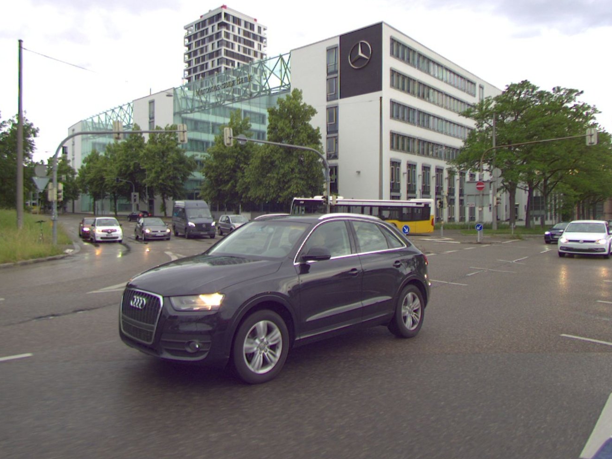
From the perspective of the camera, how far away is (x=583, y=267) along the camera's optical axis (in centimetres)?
1514

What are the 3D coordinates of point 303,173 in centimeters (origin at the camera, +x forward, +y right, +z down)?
(4700, -32, -554)

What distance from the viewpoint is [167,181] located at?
64.1 meters

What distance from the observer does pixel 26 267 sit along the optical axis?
1531cm

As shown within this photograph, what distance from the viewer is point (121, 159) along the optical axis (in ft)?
228

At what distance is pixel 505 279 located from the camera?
39.9 feet

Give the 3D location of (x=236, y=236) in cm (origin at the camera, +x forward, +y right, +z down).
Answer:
(604, -92, 10)

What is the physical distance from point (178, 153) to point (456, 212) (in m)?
40.7

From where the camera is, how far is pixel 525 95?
49.5 m

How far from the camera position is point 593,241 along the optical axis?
1898 cm

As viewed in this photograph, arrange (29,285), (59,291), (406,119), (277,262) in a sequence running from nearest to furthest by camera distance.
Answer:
(277,262)
(59,291)
(29,285)
(406,119)

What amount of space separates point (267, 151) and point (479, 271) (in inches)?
1377

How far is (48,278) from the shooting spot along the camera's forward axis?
11483 mm

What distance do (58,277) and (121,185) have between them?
63387 millimetres

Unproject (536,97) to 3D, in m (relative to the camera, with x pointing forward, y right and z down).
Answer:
(50.45, 23.64, -13.18)

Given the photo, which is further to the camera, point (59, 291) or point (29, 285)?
point (29, 285)

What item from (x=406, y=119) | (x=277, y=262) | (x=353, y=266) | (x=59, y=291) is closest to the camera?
(x=277, y=262)

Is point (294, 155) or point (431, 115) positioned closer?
point (294, 155)

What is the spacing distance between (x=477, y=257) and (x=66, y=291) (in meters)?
14.6

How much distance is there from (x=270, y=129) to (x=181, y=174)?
26.3 m

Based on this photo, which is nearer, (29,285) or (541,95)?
(29,285)

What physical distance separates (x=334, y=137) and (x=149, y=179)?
27.1m

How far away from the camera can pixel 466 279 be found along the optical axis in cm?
1229
